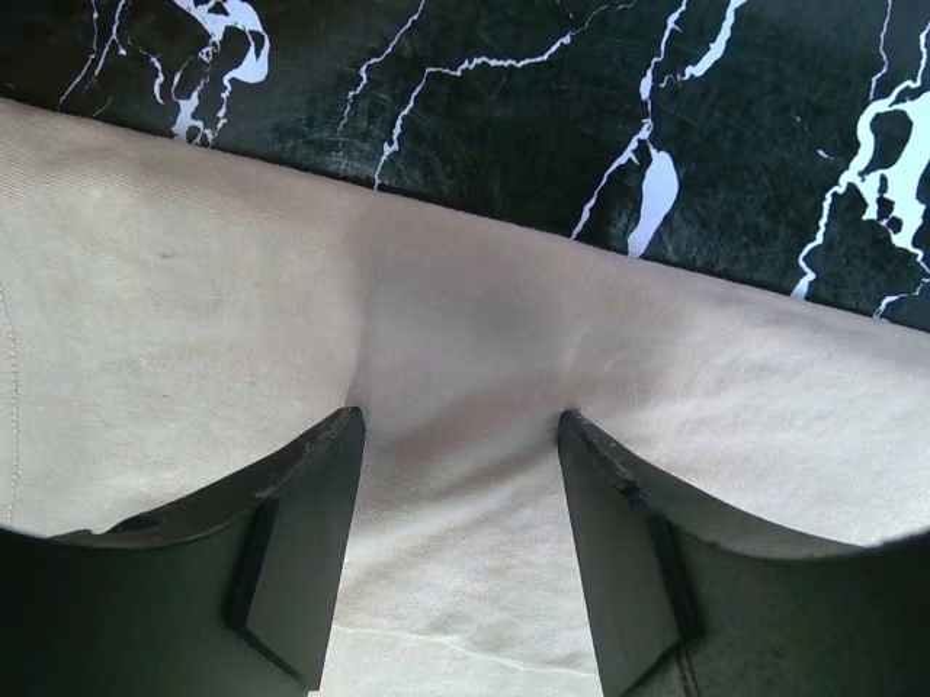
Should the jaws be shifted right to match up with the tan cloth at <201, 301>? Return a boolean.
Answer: false
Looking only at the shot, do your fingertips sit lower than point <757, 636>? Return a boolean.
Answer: false
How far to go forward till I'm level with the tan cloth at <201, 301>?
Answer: 21 mm
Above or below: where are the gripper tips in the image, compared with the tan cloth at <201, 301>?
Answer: below
